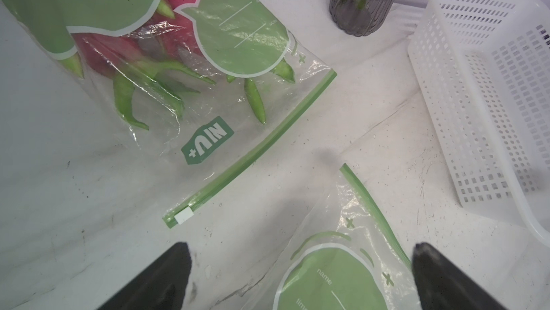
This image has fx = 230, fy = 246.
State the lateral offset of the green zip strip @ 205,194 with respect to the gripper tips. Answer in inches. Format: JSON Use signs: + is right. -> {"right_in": -3.8}
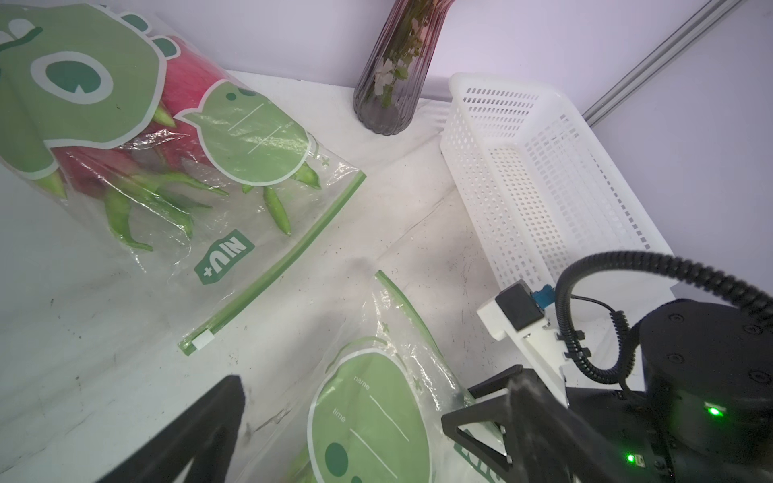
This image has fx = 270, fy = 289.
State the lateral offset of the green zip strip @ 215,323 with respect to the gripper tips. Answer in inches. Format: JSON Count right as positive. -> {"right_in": -5.5}
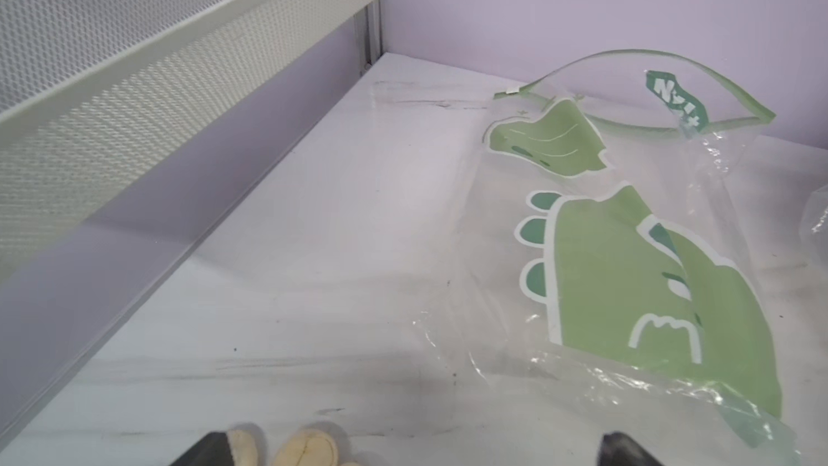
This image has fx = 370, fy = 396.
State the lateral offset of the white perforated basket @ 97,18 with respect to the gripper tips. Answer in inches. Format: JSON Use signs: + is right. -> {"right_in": -7.1}
